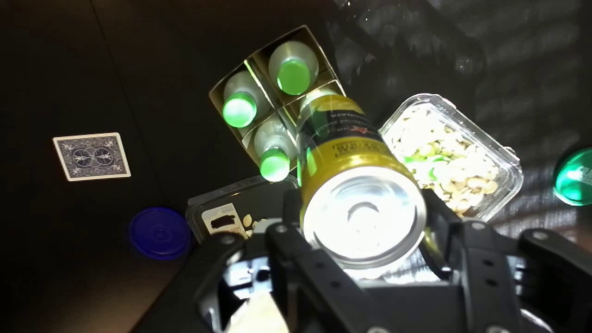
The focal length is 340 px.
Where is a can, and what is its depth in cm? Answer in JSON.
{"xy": [349, 147], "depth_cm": 16.2}
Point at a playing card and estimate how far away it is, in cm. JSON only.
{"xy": [93, 156], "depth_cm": 46.8}
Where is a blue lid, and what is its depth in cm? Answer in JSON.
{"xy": [159, 233], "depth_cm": 50.9}
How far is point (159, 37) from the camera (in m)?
0.410
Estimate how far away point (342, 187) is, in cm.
15.1
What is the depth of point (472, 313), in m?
0.075
